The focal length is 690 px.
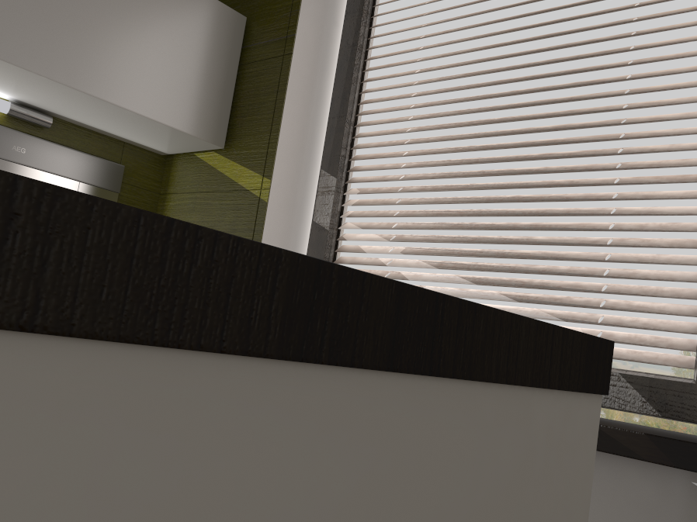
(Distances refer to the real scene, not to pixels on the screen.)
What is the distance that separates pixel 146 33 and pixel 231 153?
1.37 ft

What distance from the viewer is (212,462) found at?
31 centimetres

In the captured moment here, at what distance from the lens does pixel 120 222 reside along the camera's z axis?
0.88 feet

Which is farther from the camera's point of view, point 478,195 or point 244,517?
point 478,195

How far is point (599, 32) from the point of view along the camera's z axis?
11.5 metres

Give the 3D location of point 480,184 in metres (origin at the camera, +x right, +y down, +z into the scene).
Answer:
(0.34, -0.20, 1.78)

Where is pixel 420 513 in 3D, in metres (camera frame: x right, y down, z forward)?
(0.05, 0.16, 0.44)

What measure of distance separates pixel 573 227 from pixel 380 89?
769 mm

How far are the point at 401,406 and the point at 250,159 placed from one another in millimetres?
1750

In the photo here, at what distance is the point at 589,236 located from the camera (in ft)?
36.6

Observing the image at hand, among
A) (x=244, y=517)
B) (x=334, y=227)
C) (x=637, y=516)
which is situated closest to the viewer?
(x=244, y=517)

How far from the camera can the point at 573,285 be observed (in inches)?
61.6

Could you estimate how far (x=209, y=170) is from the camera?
222 centimetres

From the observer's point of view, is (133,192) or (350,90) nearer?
(350,90)

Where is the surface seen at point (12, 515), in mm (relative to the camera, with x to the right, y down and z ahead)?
(-120, 91, 246)

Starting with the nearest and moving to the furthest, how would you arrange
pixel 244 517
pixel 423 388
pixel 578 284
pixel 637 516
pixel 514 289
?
pixel 244 517 < pixel 423 388 < pixel 637 516 < pixel 578 284 < pixel 514 289

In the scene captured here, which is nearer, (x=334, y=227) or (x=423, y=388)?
(x=423, y=388)

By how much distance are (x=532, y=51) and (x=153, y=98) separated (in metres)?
1.04

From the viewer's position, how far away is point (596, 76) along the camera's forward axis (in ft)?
37.5

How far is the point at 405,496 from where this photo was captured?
42 cm

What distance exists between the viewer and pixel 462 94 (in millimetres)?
11000

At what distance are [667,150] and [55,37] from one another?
1483 millimetres

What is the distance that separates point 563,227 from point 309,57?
0.97m
